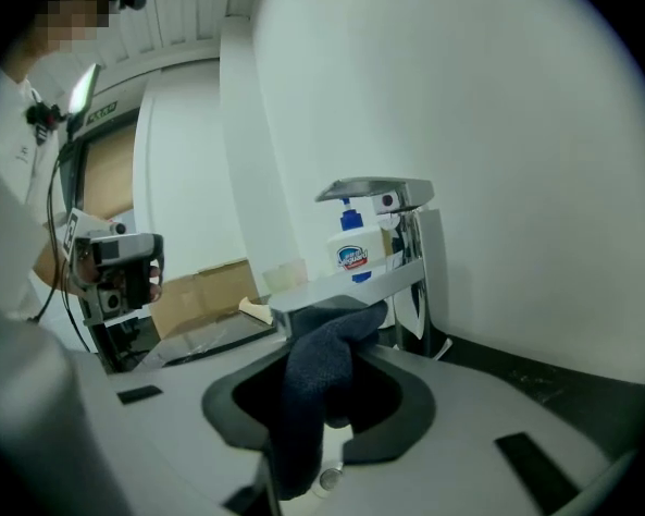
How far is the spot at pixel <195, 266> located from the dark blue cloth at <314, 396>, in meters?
Roughly 1.011 meters in a straight line.

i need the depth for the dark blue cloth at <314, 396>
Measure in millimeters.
58 millimeters from the camera.

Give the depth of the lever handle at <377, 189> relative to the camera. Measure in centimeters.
It's 11.7 centimeters away.

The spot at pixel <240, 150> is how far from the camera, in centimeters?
About 55.7 centimeters from the camera.

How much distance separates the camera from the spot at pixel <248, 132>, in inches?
Approximately 22.0 inches.

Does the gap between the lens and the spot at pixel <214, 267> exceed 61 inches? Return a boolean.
false

